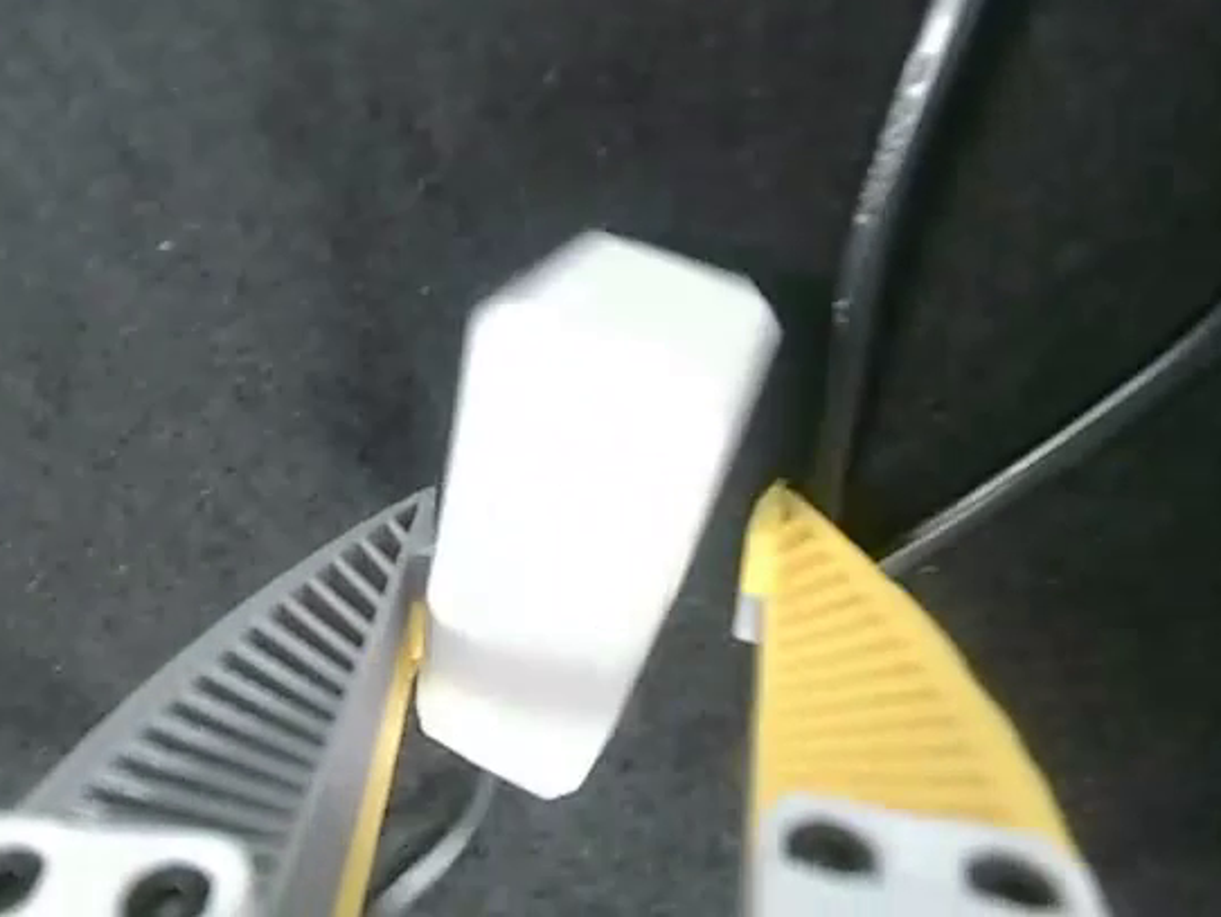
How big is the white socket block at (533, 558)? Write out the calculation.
True size: about 5.8 cm
Edges: (456, 752), (656, 250)
Apparent size = sqrt((656 - 456)^2 + (752 - 250)^2) = 540 px
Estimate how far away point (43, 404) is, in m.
0.114
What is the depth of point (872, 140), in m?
0.096
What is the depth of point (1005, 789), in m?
0.080
